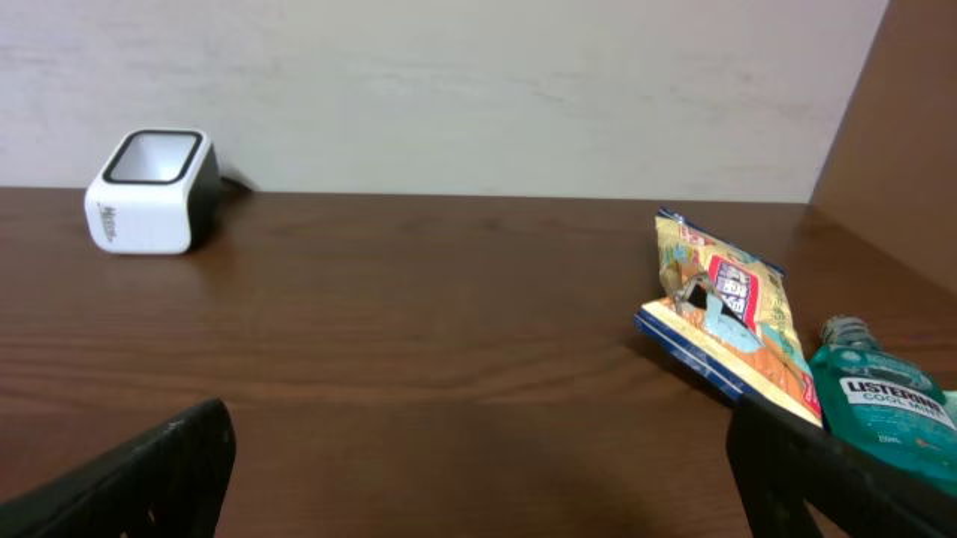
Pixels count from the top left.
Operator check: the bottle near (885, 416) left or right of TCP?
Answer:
right
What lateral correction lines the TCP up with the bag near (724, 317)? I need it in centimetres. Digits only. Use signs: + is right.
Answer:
16.1
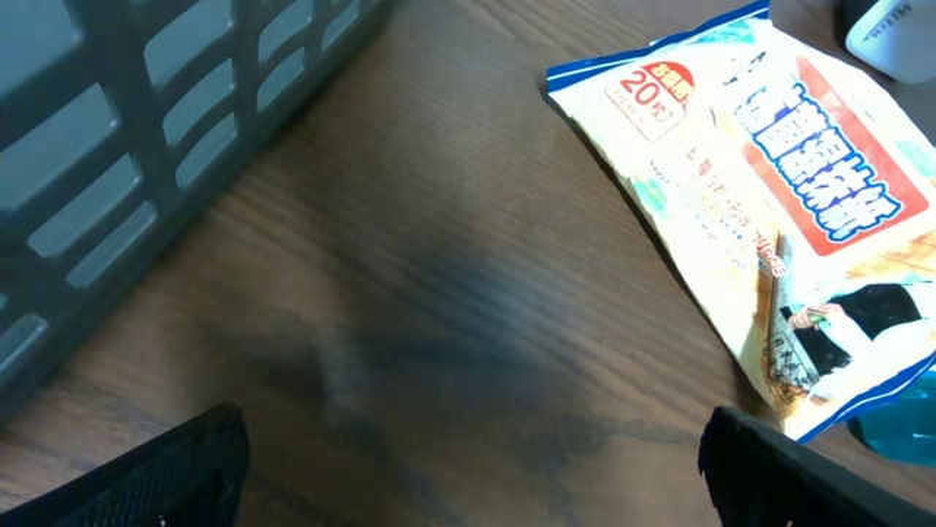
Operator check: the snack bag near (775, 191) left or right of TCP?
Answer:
right
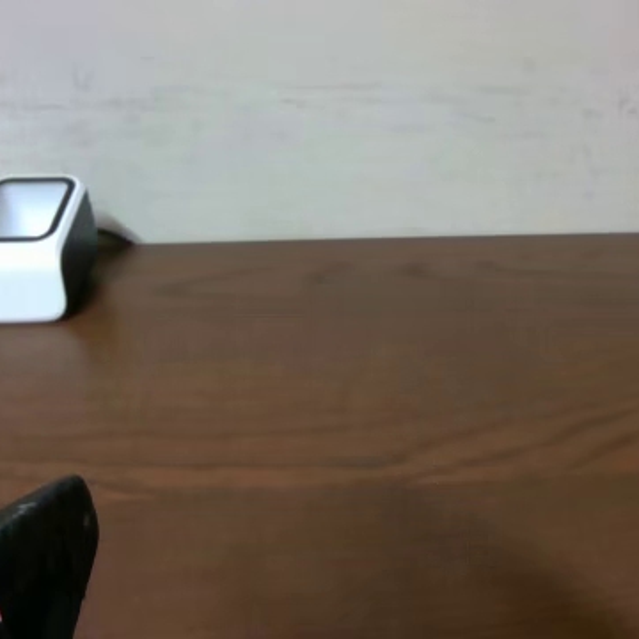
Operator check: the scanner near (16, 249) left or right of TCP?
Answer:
left
